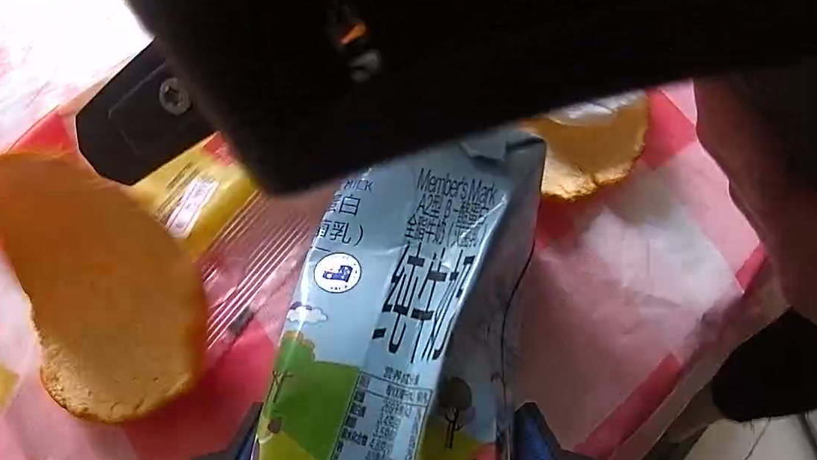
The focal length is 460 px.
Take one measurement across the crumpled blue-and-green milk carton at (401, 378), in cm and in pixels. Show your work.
Real size ≈ 5.1 cm
Endpoints: (274, 362), (504, 392)
Size in pixels = √((504 − 274)² + (392 − 362)²) = 232 px
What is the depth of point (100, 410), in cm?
11.0
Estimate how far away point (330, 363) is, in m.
0.093
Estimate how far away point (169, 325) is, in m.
0.111
